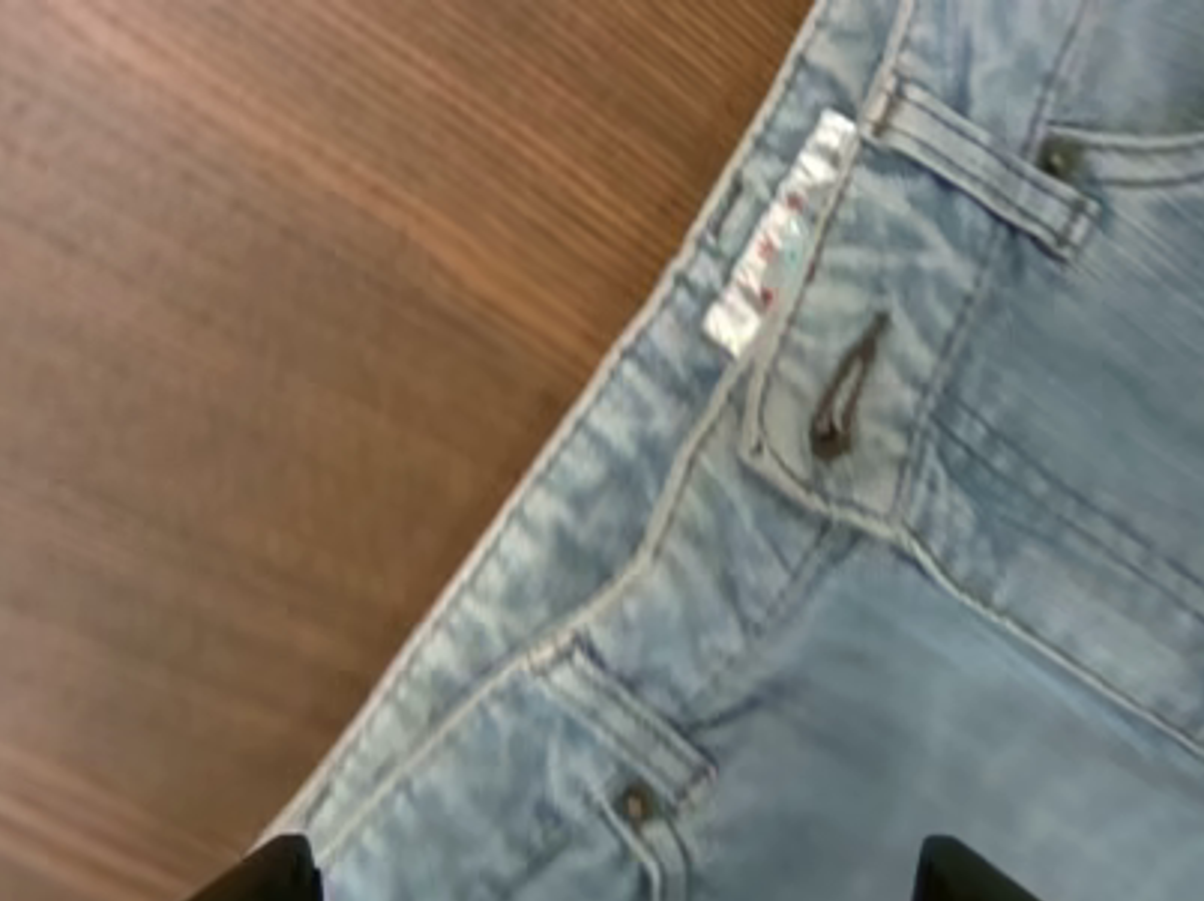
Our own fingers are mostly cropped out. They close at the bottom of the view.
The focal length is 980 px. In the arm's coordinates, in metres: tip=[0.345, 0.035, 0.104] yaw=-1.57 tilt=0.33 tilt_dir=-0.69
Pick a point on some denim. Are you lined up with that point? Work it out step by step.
Denim: pixel (1139, 630)
Spot straight below the gripper: (507, 595)
Offset right in the picture ≈ 0.152 m
Offset up in the picture ≈ -0.015 m
Picture right, in the arm's axes = (cos(yaw), sin(yaw)) = (cos(-1.57), sin(-1.57)) = (0.001, -1.000)
Picture up, in the arm's axes = (-sin(yaw), cos(yaw)) = (1.000, 0.001)
Move = offset right · picture right + offset up · picture up = 0.152 · (0.001, -1.000) + (-0.015) · (1.000, 0.001) = (-0.015, -0.152) m
Target = tip + move = (0.345, 0.035) + (-0.015, -0.152) = (0.330, -0.117) m
Distance to move = √((-0.015)² + (-0.152)²) = 0.153 m
Lined up (within 0.02 m)? 0.153 ≥ 0.02, so no
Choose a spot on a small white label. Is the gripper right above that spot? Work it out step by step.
Small white label: pixel (774, 258)
Spot straight below the gripper: (507, 595)
Offset right in the picture ≈ 0.055 m
Offset up in the picture ≈ 0.069 m
Picture right, in the arm's axes = (cos(yaw), sin(yaw)) = (cos(-1.57), sin(-1.57)) = (0.001, -1.000)
Picture up, in the arm's axes = (-sin(yaw), cos(yaw)) = (1.000, 0.001)
Move = offset right · picture right + offset up · picture up = 0.055 · (0.001, -1.000) + 0.069 · (1.000, 0.001) = (0.069, -0.055) m
Target = tip + move = (0.345, 0.035) + (0.069, -0.055) = (0.414, -0.020) m
Distance to move = √(0.069² + (-0.055)²) = 0.088 m
Lined up (within 0.02 m)? 0.088 ≥ 0.02, so no
